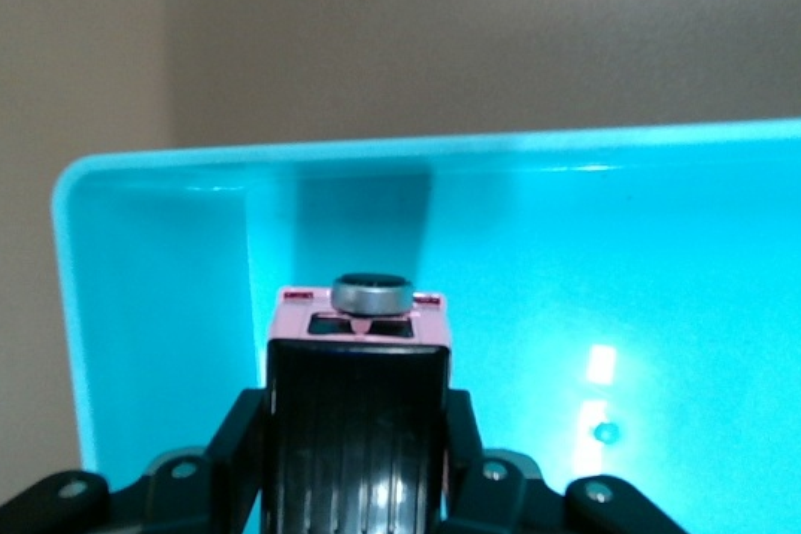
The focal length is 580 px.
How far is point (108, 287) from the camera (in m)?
0.166
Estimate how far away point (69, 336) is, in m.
0.154
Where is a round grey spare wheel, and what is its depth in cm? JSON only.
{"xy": [372, 294], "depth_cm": 15.2}
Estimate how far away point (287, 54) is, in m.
0.241
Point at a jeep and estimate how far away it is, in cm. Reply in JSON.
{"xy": [360, 327], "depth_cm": 14.9}
